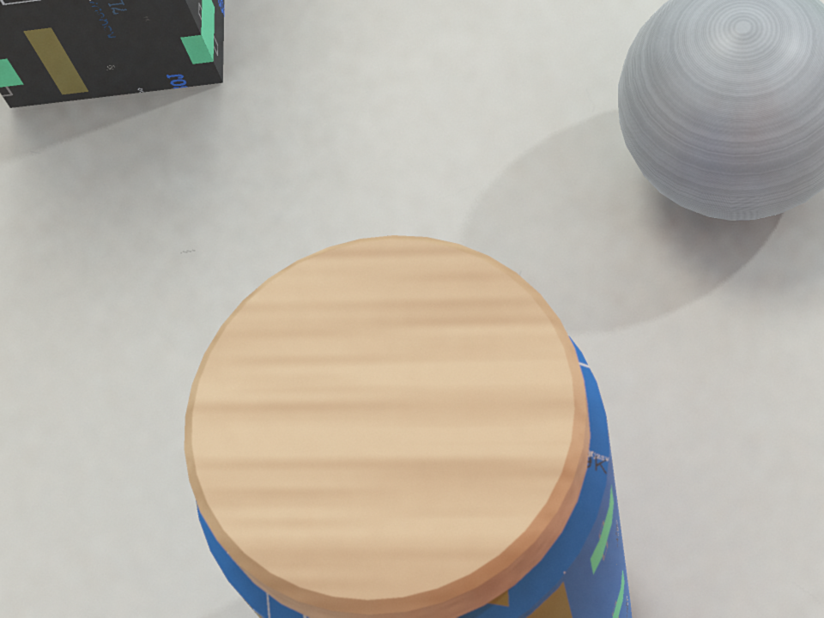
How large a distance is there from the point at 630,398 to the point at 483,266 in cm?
16.0

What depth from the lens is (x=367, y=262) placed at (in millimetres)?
315

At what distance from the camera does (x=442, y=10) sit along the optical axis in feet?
1.728

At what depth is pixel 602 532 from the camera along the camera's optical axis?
320 mm

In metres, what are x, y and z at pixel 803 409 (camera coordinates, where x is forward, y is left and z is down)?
(0.451, -0.106, 0.027)

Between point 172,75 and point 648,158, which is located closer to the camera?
point 648,158

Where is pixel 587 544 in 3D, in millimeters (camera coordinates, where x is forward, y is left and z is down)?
(308, -32, 43)

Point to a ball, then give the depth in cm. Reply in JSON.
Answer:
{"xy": [728, 105], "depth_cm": 42.6}

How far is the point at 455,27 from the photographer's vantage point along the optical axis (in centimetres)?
52.3

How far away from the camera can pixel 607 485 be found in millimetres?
312

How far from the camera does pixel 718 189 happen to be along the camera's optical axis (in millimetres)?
439

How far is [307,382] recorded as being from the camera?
1.003ft

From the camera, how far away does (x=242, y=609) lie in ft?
1.477

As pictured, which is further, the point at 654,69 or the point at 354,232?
the point at 354,232

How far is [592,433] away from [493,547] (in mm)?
36

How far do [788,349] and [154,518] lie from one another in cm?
18.2

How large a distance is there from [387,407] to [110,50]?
0.245 meters

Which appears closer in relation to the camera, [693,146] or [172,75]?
[693,146]
